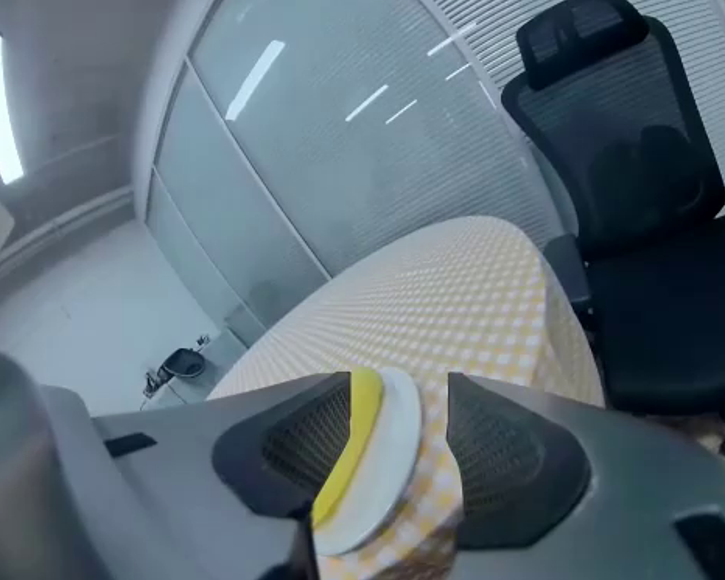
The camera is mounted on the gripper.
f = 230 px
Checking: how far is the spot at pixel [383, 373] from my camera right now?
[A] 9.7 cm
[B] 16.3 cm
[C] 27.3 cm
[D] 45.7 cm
C
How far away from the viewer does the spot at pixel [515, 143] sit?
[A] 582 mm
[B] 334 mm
A
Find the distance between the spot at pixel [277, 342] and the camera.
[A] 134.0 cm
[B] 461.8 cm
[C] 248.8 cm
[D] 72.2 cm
D
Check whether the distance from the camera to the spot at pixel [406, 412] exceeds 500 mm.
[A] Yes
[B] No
B
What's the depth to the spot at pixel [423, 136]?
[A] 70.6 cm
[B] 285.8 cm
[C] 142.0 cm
A
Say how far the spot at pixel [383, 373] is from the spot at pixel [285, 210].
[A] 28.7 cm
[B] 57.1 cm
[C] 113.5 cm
C
